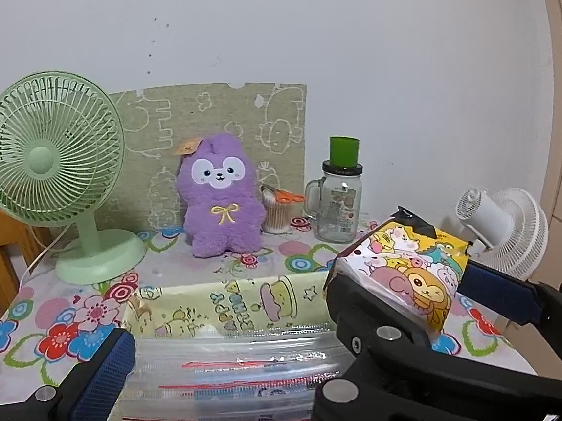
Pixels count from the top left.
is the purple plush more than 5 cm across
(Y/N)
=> Y.
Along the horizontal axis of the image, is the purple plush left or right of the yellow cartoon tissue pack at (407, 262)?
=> Left.
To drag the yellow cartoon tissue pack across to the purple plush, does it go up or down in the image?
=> Up.
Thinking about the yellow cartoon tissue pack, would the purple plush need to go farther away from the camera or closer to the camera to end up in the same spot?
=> Closer.
